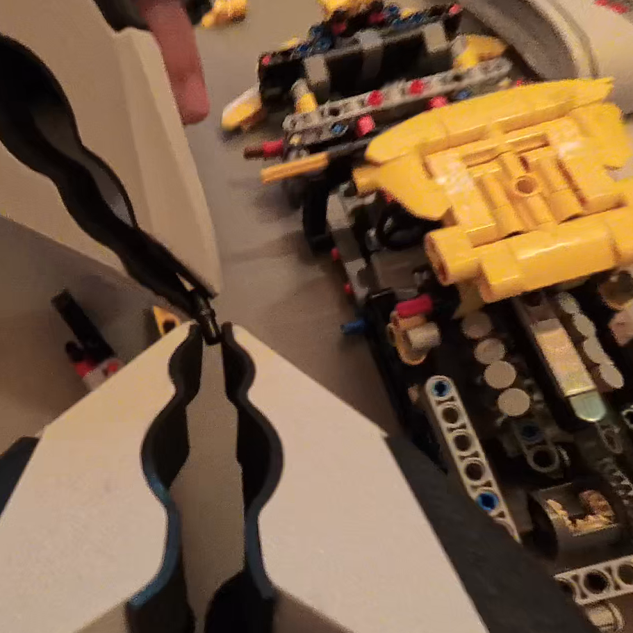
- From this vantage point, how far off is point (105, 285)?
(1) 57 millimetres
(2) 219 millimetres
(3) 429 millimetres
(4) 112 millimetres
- (2) 219 millimetres
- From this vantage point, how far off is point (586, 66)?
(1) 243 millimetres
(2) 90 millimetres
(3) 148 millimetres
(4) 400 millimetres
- (1) 243 millimetres
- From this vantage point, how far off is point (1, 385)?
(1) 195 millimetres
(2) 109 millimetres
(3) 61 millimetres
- (1) 195 millimetres
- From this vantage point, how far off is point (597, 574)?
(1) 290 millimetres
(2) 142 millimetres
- (2) 142 millimetres
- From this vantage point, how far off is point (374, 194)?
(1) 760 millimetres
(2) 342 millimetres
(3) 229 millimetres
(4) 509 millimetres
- (3) 229 millimetres
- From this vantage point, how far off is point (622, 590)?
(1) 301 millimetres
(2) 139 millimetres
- (2) 139 millimetres
